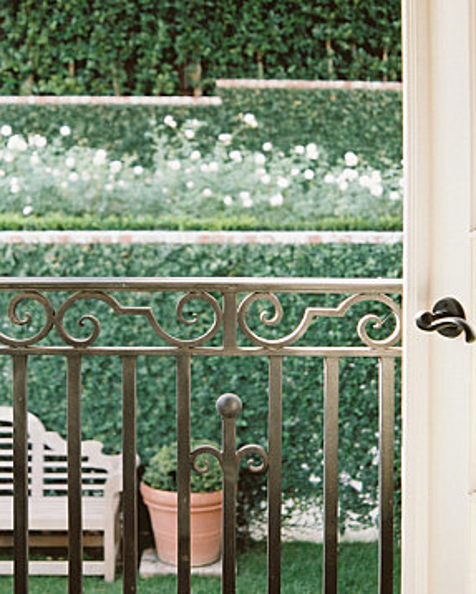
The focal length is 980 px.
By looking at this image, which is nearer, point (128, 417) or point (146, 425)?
point (128, 417)

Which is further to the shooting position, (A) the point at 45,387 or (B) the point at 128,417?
(A) the point at 45,387

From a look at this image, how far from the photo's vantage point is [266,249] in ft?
15.7

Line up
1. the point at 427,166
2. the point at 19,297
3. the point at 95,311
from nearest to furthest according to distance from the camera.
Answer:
1. the point at 427,166
2. the point at 19,297
3. the point at 95,311

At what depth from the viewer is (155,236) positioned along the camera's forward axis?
15.5 feet

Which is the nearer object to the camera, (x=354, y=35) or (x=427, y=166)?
(x=427, y=166)

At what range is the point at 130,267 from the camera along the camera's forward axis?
476cm

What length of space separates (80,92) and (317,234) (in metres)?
1.52

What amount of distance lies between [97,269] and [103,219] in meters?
0.36

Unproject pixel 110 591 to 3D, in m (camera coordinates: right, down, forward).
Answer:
(-0.53, 1.23, 4.06)

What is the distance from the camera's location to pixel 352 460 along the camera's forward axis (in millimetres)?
4739

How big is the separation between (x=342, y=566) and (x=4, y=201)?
2.47 meters

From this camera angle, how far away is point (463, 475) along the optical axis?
1688 mm

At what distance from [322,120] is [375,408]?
1.53m

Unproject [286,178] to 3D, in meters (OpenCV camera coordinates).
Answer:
(0.25, -0.62, 5.10)

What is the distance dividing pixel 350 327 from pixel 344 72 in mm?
1484

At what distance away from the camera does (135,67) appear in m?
5.23

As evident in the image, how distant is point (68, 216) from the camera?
5032 millimetres

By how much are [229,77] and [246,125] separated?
29cm

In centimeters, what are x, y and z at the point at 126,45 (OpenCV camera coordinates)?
(-59, -134, 519)

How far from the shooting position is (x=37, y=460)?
4.37m

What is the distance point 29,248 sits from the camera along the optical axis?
4.80 metres

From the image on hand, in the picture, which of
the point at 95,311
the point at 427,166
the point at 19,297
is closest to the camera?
the point at 427,166
